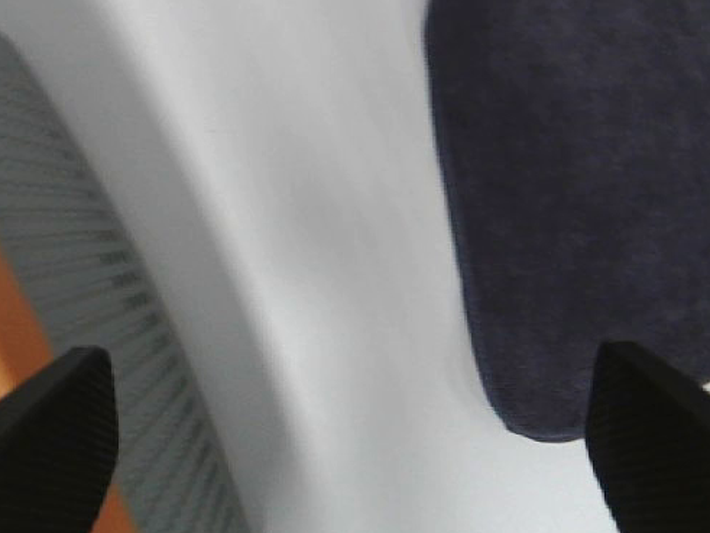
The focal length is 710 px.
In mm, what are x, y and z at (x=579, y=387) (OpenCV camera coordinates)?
(109, 59, 357)

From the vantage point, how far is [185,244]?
0.354 metres

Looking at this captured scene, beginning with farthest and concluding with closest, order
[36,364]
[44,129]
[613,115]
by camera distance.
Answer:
[613,115] > [44,129] > [36,364]

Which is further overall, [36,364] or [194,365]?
[194,365]

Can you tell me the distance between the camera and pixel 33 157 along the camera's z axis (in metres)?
0.286

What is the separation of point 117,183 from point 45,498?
274 mm

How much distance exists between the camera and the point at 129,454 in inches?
9.69

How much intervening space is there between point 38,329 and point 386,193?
19.3 centimetres

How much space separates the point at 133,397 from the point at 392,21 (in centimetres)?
21.0

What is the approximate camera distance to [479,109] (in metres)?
0.347

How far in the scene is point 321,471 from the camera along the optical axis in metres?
0.363

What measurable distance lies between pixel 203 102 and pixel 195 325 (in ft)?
0.362

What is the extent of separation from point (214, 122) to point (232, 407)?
14.1 centimetres

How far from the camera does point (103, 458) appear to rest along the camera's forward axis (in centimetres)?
11.7

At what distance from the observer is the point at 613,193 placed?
0.350 meters

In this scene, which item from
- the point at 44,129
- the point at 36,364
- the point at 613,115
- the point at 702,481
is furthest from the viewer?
the point at 613,115

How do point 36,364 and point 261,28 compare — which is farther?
point 261,28

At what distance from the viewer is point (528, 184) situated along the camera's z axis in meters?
0.350

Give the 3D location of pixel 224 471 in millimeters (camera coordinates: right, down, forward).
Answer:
(-62, 97, 351)

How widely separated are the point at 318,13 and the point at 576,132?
0.139 meters

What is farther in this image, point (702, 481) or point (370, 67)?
point (370, 67)

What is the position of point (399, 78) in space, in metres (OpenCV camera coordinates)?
(0.022, -0.092, 0.346)

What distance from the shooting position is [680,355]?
1.169ft
